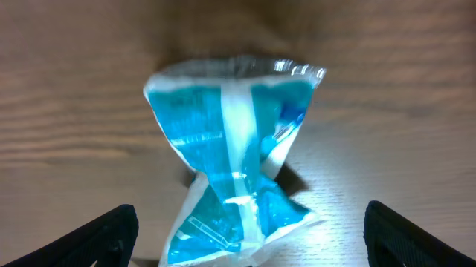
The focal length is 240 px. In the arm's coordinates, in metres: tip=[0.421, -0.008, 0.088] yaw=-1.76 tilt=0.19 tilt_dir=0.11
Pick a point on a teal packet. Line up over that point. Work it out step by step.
Teal packet: at (230, 103)
Spot straight below the gripper: (242, 166)
Error right in the picture ~ -0.008 m
Error up in the picture ~ 0.036 m
Picture right, in the arm's axes = (cos(yaw), sin(yaw)) = (cos(-1.76), sin(-1.76)) = (-0.188, -0.982)
Picture up, in the arm's axes = (-sin(yaw), cos(yaw)) = (0.982, -0.188)
Move = error right * picture right + error up * picture up = -0.008 * (-0.188, -0.982) + 0.036 * (0.982, -0.188) = (0.037, 0.001) m
Goal = tip + move = (0.421, -0.008) + (0.037, 0.001) = (0.458, -0.007) m
Length of the move = sqrt(0.037**2 + 0.001**2) = 0.037 m
Lined up to begin with (within 0.02 m)? 0.037 >= 0.02, so no
